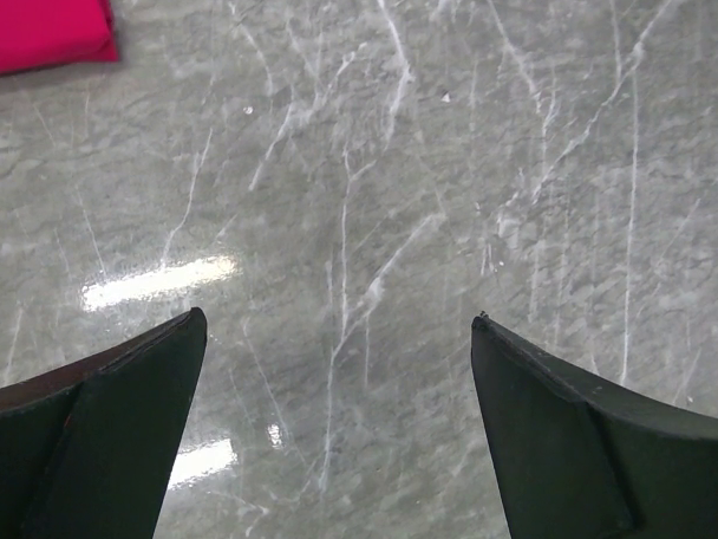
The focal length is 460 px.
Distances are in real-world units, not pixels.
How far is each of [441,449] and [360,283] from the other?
0.517ft

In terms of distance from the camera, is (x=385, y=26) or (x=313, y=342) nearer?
(x=313, y=342)

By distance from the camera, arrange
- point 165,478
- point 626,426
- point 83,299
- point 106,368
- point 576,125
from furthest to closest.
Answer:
point 576,125
point 83,299
point 165,478
point 106,368
point 626,426

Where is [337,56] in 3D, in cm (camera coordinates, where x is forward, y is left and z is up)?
(40.0, 1.9, 18.5)

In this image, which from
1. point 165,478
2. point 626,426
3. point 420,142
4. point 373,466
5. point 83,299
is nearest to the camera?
point 626,426

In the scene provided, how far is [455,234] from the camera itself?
412mm

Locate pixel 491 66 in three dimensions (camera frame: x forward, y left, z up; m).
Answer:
(0.437, -0.126, 0.192)

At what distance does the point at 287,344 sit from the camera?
0.368 meters

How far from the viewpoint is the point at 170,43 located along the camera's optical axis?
14.44 inches

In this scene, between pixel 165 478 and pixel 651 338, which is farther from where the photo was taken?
pixel 651 338

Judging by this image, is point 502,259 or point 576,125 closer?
point 502,259

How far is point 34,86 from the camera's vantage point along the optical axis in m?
0.340

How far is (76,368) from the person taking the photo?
0.094 metres

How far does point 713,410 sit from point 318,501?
407 mm

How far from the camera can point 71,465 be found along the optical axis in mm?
80

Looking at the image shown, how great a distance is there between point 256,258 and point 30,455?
302 mm

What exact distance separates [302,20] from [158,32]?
0.389 ft

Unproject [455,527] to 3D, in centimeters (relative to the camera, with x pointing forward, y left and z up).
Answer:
(39.0, -8.2, -21.9)

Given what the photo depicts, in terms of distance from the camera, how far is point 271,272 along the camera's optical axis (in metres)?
0.370

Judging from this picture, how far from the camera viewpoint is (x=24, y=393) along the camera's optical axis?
80 millimetres

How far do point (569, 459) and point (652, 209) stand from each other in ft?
1.563

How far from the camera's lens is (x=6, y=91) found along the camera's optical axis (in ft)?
1.098

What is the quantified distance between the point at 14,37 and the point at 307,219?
0.756ft
